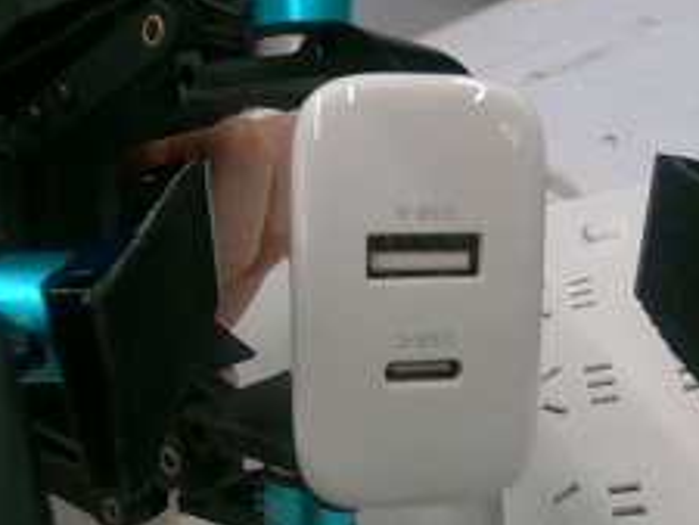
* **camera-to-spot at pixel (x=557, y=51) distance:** 49 cm
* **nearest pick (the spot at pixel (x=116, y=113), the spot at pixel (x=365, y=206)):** The spot at pixel (x=365, y=206)
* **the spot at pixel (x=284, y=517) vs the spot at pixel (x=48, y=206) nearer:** The spot at pixel (x=284, y=517)
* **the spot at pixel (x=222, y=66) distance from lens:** 9 cm
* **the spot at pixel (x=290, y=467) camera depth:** 9 cm
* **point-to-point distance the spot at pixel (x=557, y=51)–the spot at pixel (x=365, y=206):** 48 cm
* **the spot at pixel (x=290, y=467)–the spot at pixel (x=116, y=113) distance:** 6 cm
